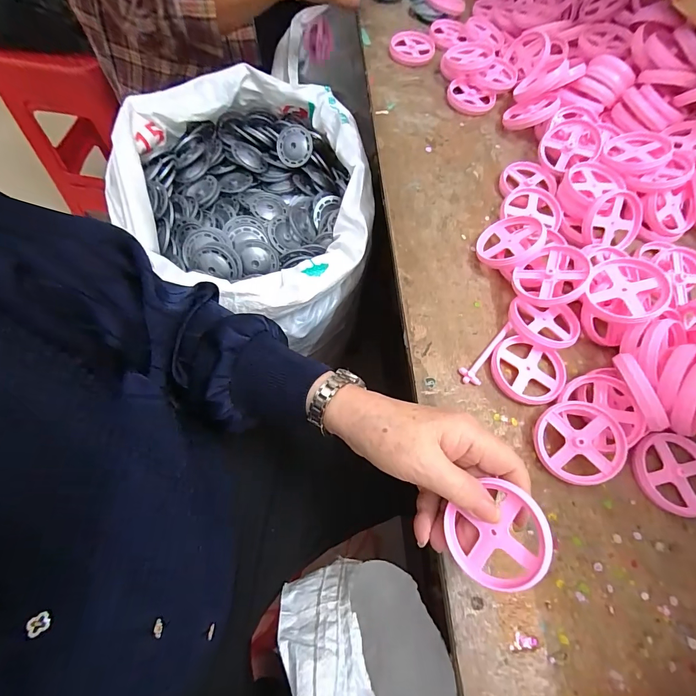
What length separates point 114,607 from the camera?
0.234 m

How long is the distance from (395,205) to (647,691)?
0.448 m

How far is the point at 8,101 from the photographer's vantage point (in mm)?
887

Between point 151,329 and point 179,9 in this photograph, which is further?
point 179,9

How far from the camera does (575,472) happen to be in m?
0.291

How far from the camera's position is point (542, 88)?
0.459 meters

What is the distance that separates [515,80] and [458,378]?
44.8 cm

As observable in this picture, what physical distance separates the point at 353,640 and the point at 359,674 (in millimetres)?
24

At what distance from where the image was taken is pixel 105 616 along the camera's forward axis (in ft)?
0.751

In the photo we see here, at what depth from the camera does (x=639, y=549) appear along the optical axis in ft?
0.921

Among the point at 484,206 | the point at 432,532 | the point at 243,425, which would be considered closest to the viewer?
the point at 432,532

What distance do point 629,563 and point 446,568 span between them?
143mm

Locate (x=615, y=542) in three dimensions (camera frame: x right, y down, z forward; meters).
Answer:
(0.208, 0.151, 0.282)

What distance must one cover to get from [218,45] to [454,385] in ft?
1.905

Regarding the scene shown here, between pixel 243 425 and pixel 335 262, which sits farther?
pixel 335 262

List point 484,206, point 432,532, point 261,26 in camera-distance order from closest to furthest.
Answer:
point 432,532 < point 484,206 < point 261,26

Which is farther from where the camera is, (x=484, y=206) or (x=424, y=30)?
(x=424, y=30)

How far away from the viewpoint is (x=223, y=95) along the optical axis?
0.535 m

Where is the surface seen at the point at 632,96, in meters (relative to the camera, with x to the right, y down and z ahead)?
(0.351, -0.311, 0.449)

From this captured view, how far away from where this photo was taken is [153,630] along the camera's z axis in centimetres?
25.2

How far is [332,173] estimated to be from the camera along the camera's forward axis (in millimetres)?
562

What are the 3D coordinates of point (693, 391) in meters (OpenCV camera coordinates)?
(0.279, 0.035, 0.293)

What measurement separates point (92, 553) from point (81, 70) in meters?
1.069
